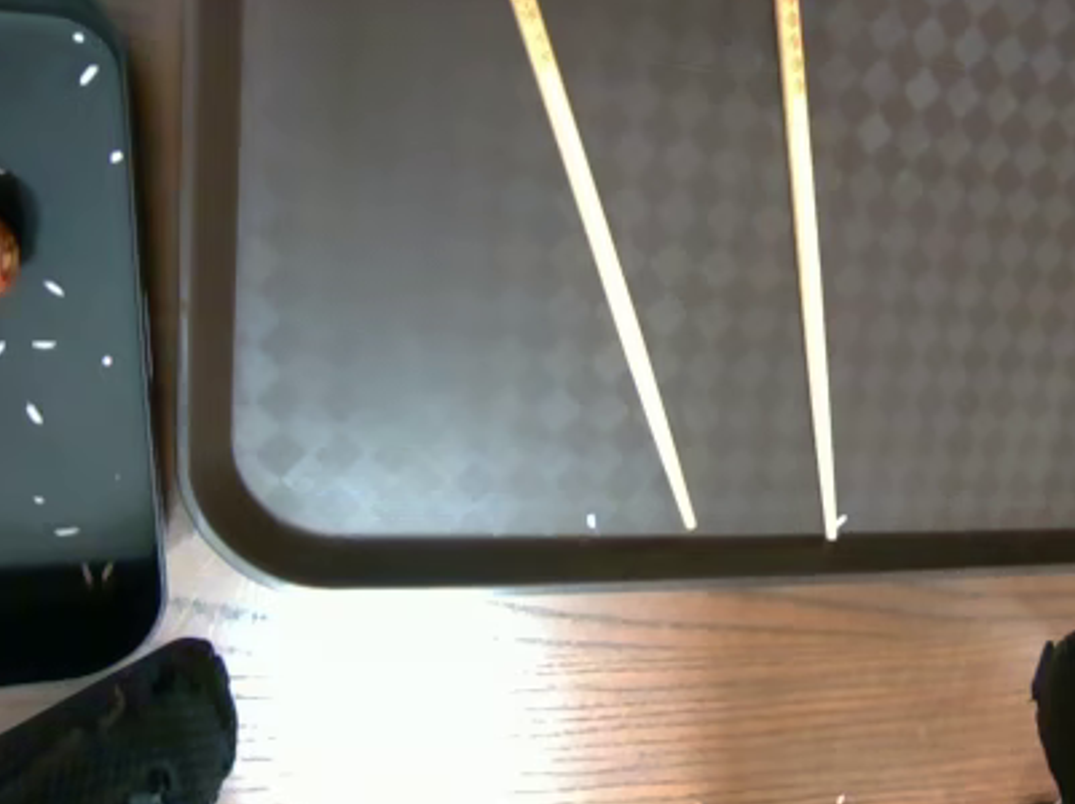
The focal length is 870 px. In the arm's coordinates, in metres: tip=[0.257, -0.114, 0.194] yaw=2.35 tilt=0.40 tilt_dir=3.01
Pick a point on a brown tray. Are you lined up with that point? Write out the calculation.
Brown tray: at (1060, 36)
Going straight down, the gripper lands at: (428, 350)
Offset right in the picture ≈ 0.239 m
Offset up in the picture ≈ 0.110 m
Picture right, in the arm's axes = (cos(yaw), sin(yaw)) = (cos(2.35), sin(2.35)) = (-0.703, 0.711)
Picture up, in the arm's axes = (-sin(yaw), cos(yaw)) = (-0.711, -0.703)
Move = offset right × picture right + offset up × picture up = 0.239 × (-0.703, 0.711) + 0.110 × (-0.711, -0.703) = (-0.246, 0.093) m
New position = tip + move = (0.257, -0.114) + (-0.246, 0.093) = (0.011, -0.021) m
Distance to move = √((-0.246)² + 0.093²) = 0.263 m
Lined up (within 0.02 m)? 0.263 ≥ 0.02, so no
